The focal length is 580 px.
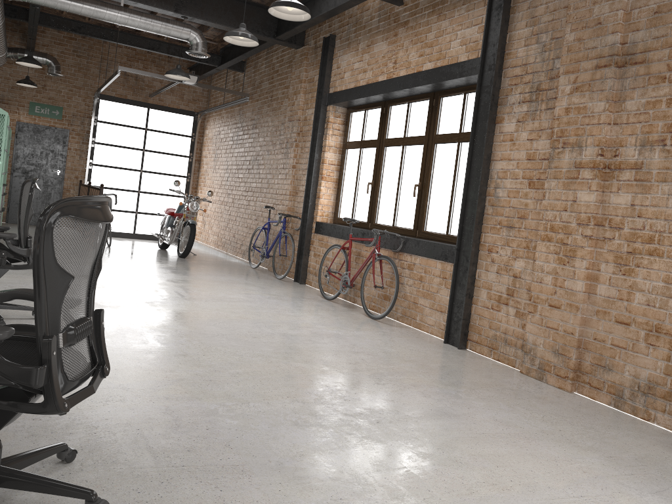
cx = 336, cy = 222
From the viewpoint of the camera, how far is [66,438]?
253cm

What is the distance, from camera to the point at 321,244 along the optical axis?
7.99 m

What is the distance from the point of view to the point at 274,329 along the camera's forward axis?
16.9ft

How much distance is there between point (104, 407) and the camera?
2930 mm

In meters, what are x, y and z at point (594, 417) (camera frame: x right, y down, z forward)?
(1.67, 1.26, 3.77)

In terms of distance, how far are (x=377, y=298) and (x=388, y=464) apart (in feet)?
13.2

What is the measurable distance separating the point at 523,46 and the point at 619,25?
97 centimetres

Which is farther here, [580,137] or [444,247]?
[444,247]

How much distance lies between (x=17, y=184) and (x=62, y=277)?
1172cm

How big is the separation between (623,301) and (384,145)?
12.7 feet

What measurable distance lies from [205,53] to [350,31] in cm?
200

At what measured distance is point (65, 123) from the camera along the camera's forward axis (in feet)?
40.5

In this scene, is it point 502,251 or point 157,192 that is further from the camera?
point 157,192

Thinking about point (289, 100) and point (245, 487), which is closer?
point (245, 487)

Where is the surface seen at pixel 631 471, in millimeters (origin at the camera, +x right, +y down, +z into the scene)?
(1496, 1259, 2940)

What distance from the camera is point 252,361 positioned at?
406 centimetres

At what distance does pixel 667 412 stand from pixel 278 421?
250 cm

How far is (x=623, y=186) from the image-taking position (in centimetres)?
410

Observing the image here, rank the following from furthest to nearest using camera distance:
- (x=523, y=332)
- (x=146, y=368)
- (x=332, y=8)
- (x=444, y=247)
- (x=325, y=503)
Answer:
(x=332, y=8), (x=444, y=247), (x=523, y=332), (x=146, y=368), (x=325, y=503)

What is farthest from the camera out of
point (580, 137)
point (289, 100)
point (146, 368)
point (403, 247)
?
point (289, 100)

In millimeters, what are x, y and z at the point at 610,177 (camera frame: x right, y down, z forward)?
(1983, -325, 4196)

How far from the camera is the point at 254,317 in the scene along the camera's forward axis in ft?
18.3

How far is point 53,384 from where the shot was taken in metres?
1.73
